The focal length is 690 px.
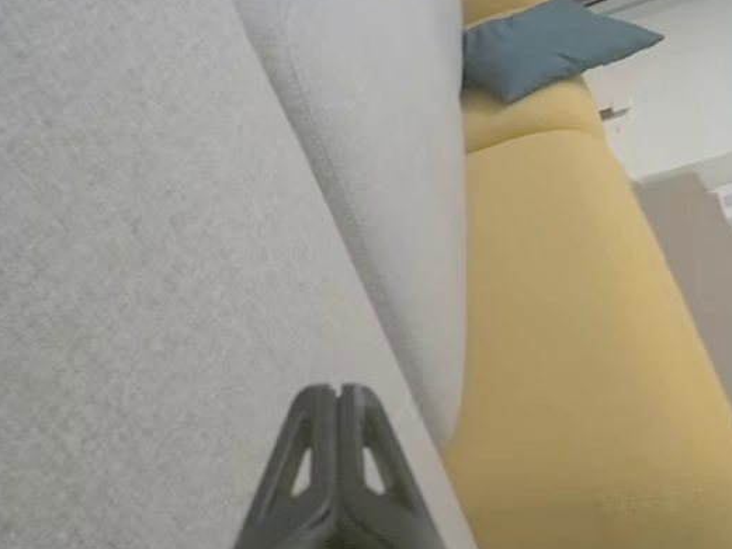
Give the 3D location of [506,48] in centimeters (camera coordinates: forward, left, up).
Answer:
(194.8, -37.8, 60.9)

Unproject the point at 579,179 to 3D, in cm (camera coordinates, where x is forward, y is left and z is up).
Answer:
(143.7, -43.0, 19.0)

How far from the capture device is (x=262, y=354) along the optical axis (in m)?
0.29

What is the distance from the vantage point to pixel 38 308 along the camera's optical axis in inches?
7.21

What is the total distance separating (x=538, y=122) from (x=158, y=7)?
156.8cm

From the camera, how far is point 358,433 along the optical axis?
9.2 cm

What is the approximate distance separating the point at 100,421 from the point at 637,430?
77.3cm

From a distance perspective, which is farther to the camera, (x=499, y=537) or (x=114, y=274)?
(x=499, y=537)

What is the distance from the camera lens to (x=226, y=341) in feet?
0.87

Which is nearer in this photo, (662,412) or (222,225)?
(222,225)

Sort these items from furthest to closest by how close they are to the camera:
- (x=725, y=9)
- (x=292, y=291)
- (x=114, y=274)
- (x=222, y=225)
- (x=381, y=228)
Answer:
(x=725, y=9) > (x=381, y=228) > (x=292, y=291) > (x=222, y=225) > (x=114, y=274)

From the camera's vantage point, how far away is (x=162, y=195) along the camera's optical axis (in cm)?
25.3

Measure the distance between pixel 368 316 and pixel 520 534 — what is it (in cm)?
46.8

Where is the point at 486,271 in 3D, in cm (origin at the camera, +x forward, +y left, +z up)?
(123.4, -21.2, 0.3)

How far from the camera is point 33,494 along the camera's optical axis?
6.47 inches

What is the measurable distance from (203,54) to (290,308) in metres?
0.13

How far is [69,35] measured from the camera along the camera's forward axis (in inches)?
9.10

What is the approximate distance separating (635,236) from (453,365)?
552 mm

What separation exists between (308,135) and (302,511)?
1.854 ft

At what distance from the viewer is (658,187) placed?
1.93m

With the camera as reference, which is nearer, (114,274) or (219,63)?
(114,274)

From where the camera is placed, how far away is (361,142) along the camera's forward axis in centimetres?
67.6

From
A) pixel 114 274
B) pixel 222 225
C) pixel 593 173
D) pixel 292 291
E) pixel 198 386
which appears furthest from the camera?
pixel 593 173
